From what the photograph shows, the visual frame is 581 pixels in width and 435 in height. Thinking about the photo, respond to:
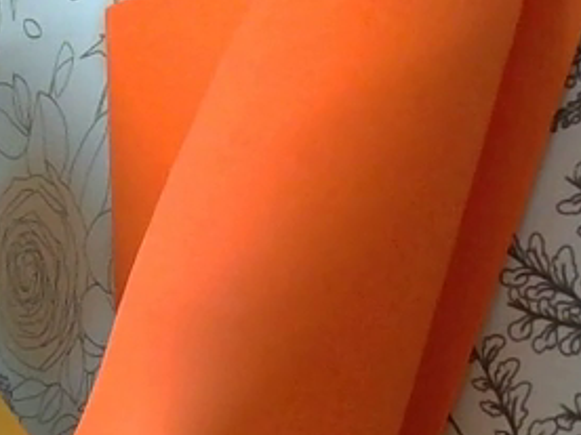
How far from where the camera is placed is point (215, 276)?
83mm

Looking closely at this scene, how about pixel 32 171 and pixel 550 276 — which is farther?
pixel 32 171

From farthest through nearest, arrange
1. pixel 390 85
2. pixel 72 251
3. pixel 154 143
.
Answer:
pixel 72 251, pixel 154 143, pixel 390 85

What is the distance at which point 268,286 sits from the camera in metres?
0.081

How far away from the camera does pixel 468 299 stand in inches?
3.53

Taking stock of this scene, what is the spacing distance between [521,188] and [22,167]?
109 mm

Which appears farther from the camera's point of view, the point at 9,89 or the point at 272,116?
the point at 9,89

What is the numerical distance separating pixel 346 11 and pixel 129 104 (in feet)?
0.212

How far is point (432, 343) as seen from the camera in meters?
0.091

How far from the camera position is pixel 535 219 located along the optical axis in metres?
0.088

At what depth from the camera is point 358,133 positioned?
0.079 m

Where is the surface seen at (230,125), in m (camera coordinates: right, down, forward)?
(-0.006, -0.009, 0.082)

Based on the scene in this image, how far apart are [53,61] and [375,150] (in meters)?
0.096

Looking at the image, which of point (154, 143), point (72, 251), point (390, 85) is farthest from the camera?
point (72, 251)

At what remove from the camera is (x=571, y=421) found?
3.33 inches

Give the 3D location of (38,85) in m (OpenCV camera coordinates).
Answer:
(-0.049, -0.026, 0.159)

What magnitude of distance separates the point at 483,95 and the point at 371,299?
0.022 meters

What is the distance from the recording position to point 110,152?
13.9 centimetres

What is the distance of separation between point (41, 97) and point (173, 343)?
0.291 ft

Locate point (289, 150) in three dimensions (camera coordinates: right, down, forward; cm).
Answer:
(0.0, -0.6, 8.0)

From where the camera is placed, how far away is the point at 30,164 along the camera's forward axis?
16.1 centimetres

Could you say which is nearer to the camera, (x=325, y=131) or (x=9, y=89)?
(x=325, y=131)
